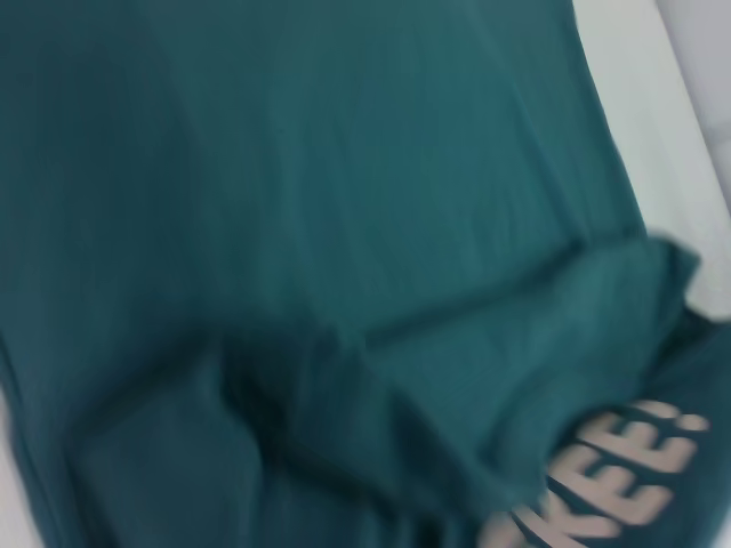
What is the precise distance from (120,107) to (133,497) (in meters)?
0.138

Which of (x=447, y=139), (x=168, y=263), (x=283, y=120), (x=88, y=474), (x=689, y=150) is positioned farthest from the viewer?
(x=689, y=150)

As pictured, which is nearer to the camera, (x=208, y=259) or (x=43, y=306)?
(x=43, y=306)

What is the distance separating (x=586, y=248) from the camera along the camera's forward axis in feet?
1.634

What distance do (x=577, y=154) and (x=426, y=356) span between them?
0.876 feet

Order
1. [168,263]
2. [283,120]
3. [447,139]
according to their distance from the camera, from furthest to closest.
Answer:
[447,139]
[283,120]
[168,263]

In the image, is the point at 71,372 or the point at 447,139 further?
the point at 447,139

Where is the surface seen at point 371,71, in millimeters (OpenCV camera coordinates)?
(8, -113, 380)

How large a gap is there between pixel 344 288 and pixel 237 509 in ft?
0.364

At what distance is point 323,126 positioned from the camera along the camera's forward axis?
1.111 feet

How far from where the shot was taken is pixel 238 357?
265 millimetres

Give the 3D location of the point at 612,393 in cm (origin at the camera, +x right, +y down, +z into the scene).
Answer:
(16.6, 7.5, 45.7)

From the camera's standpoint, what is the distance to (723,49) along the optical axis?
0.794 m

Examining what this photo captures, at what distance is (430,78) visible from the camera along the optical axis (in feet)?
1.379

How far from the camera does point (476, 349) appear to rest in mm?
371

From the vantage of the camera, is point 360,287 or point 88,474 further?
point 360,287

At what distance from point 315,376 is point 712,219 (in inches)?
24.33

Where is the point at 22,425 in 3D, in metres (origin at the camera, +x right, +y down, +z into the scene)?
(-0.098, 0.043, 0.206)

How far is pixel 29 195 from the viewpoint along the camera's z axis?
0.737 ft

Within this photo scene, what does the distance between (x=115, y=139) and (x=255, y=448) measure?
0.404ft

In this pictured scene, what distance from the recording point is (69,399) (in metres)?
0.217

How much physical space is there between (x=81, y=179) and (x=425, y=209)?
193mm

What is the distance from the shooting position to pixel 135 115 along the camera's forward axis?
262 millimetres
